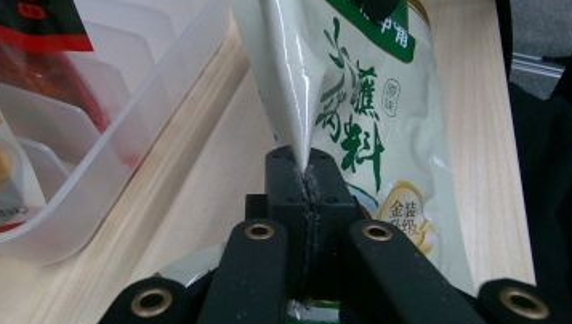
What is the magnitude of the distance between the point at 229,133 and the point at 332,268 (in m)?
0.152

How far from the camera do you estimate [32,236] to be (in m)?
0.130

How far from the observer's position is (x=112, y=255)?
173 millimetres

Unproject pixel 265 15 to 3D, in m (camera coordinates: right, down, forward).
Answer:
(-0.006, -0.041, 0.095)

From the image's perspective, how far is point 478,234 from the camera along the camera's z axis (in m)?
0.188

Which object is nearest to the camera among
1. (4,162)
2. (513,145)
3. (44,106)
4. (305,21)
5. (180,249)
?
(305,21)

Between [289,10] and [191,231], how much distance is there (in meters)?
0.128

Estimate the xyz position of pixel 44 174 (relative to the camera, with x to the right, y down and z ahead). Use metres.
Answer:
(-0.101, 0.005, 0.139)

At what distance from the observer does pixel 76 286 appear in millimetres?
164

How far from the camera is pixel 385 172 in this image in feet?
0.488

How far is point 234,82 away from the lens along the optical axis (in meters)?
0.248

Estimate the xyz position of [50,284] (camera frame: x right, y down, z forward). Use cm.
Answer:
(-11.5, 6.0, 16.4)

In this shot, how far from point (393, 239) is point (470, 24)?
0.951 ft

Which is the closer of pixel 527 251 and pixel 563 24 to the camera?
pixel 527 251

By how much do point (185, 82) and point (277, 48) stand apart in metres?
0.147

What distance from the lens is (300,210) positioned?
0.263ft

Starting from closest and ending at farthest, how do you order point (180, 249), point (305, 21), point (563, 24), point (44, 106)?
point (305, 21)
point (44, 106)
point (180, 249)
point (563, 24)

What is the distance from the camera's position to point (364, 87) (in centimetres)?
14.3

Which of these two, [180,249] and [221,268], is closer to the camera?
[221,268]

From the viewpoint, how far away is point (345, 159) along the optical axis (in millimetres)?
132

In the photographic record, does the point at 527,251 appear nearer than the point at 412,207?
No

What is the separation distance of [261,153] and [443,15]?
0.694 feet

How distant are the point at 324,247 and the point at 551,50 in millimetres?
1598
